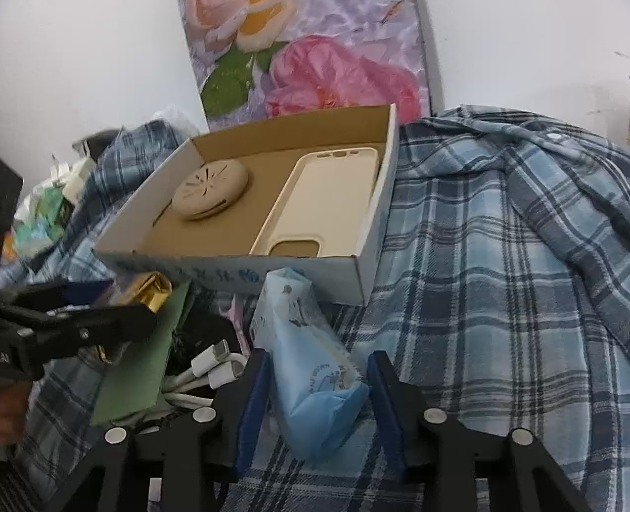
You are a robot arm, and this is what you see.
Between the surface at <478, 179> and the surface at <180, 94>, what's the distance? 45.7cm
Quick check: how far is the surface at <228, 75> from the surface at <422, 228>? 30.0cm
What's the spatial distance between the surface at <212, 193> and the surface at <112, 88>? 46.2cm
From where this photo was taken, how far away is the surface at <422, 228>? 17.9cm
